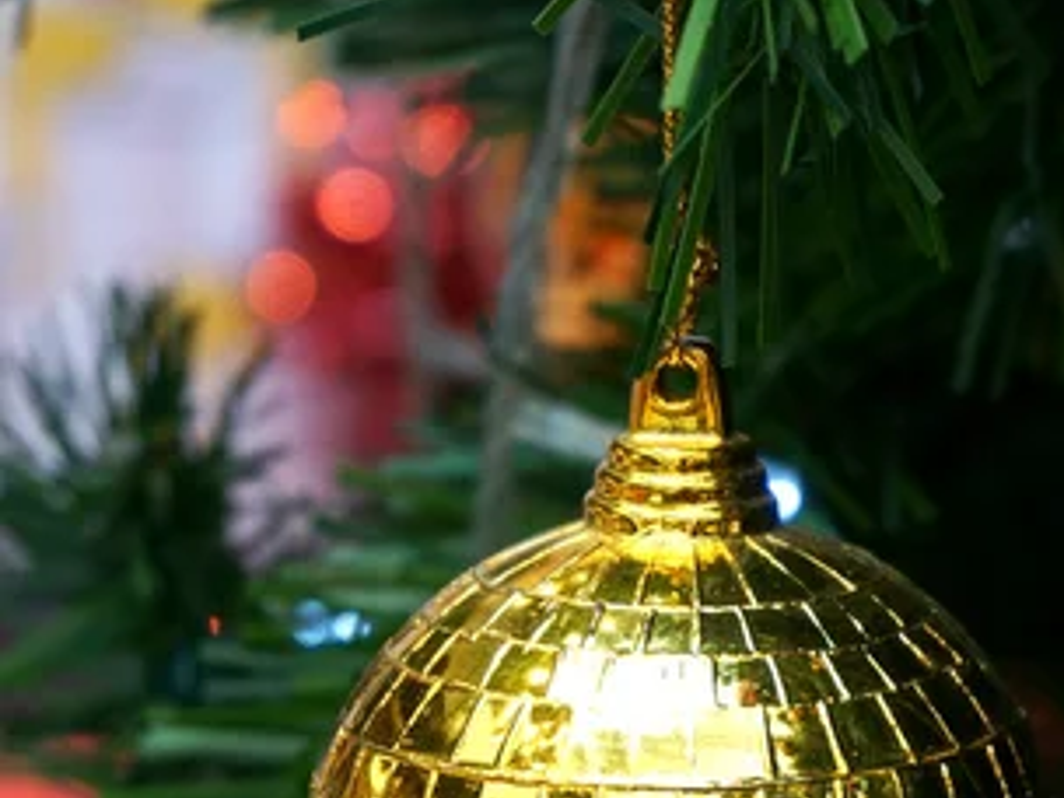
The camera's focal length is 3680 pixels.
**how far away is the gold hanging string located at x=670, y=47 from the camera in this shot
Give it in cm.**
28.7 cm, roughly.

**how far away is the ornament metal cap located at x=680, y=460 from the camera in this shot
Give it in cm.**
30.1 cm, roughly.

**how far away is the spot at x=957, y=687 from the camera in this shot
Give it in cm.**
29.9 cm, roughly.

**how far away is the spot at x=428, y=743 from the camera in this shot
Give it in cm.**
29.3 cm, roughly.

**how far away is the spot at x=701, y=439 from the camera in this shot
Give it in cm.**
30.1 cm, roughly.

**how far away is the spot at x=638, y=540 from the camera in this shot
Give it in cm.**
29.9 cm, roughly.

